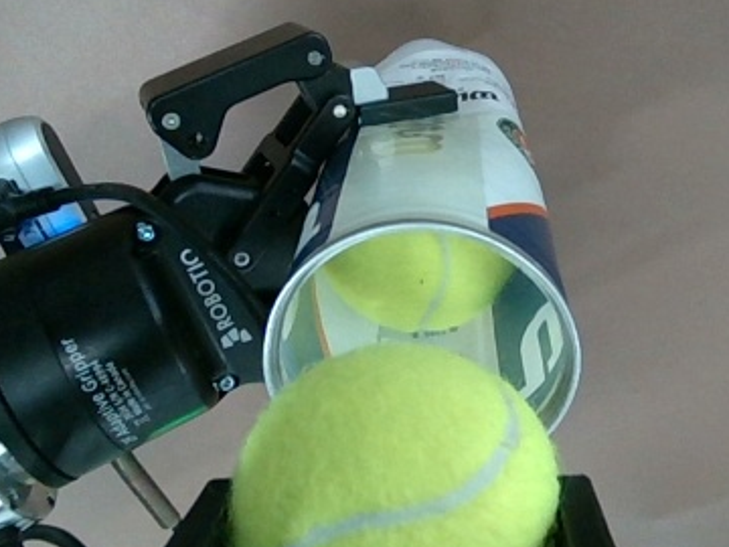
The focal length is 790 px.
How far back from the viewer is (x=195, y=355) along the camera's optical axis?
0.812ft

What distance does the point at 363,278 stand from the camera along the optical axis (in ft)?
0.76

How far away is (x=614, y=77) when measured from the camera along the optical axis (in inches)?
14.58

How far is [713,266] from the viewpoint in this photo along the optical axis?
0.42m

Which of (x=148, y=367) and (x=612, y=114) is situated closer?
(x=148, y=367)

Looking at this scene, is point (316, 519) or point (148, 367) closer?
point (316, 519)

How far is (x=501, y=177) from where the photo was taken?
0.687ft

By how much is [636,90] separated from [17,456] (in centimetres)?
30.4

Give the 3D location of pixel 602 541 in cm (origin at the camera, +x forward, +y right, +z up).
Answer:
(12.8, 3.9, -4.4)

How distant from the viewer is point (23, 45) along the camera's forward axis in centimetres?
43.6

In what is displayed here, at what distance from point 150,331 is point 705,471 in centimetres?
40.5

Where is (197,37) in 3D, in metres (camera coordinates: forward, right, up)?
(0.409, -0.086, 0.122)

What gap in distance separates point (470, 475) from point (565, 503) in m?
0.02

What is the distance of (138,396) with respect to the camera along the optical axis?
24.2 centimetres

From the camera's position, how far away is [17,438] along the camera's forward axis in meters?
0.23

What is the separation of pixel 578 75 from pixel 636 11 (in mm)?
42

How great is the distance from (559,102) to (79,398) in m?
0.26

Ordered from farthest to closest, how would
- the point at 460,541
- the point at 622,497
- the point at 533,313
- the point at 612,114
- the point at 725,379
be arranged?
the point at 622,497 → the point at 725,379 → the point at 612,114 → the point at 533,313 → the point at 460,541

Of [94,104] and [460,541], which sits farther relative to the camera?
[94,104]

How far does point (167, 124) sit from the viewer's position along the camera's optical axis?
23.8 centimetres

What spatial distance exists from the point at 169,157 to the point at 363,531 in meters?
0.15

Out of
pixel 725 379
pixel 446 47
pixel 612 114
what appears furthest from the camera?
pixel 725 379

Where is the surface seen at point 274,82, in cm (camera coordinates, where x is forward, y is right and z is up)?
(24.1, -2.7, 5.9)
